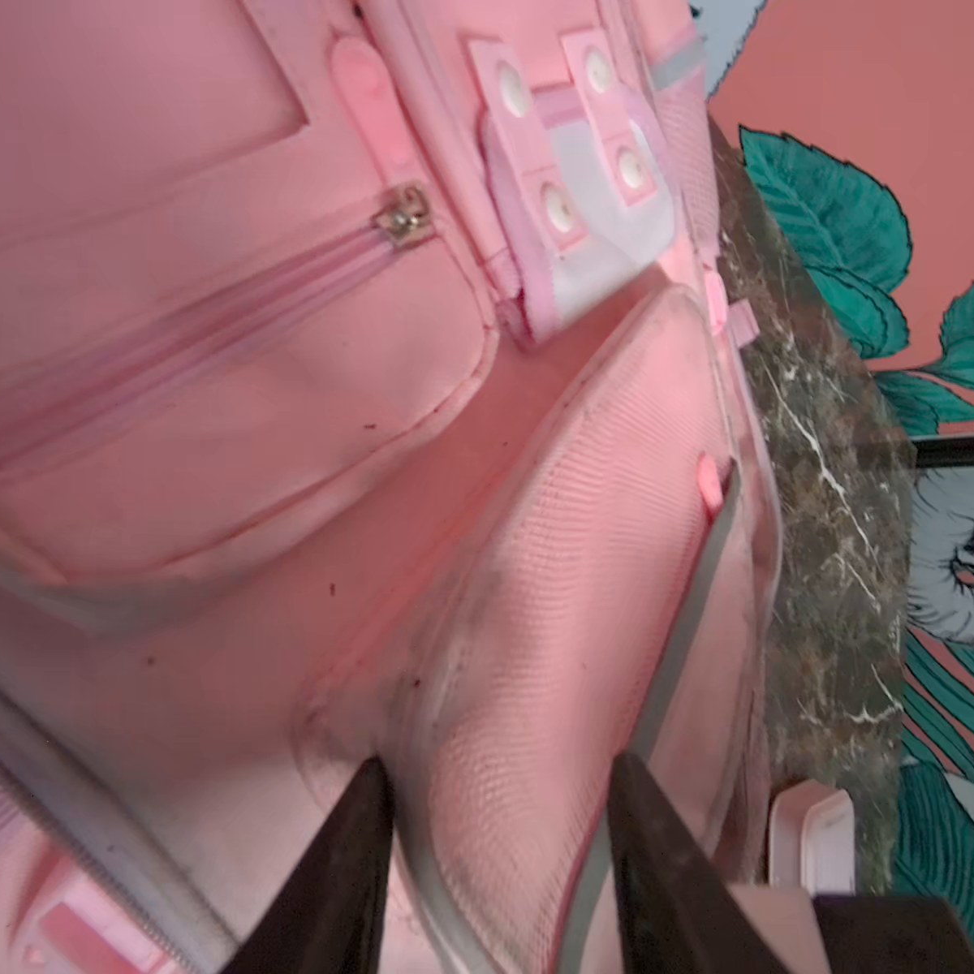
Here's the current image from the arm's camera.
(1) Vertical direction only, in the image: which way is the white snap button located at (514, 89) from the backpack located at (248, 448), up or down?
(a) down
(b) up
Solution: b
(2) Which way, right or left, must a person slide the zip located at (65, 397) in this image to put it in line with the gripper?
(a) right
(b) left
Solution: a
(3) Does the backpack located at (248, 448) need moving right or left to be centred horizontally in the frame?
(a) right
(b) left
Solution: a
